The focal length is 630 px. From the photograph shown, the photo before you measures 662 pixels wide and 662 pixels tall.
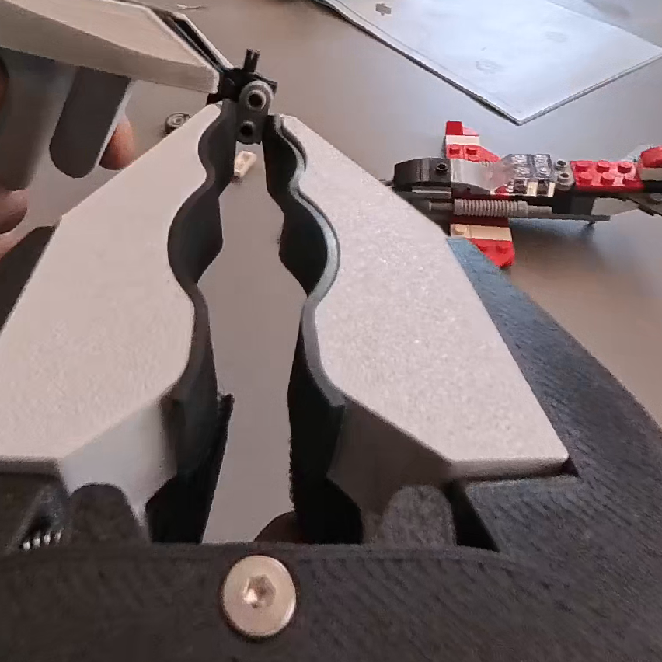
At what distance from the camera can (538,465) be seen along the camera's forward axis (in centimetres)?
7.4

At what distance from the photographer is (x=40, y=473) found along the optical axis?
6.6cm

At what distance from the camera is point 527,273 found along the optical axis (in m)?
0.266

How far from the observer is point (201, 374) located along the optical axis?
77mm

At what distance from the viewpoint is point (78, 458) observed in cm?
6.7

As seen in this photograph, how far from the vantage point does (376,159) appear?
30.5 cm

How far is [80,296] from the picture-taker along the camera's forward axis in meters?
0.081

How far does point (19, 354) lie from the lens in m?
0.074
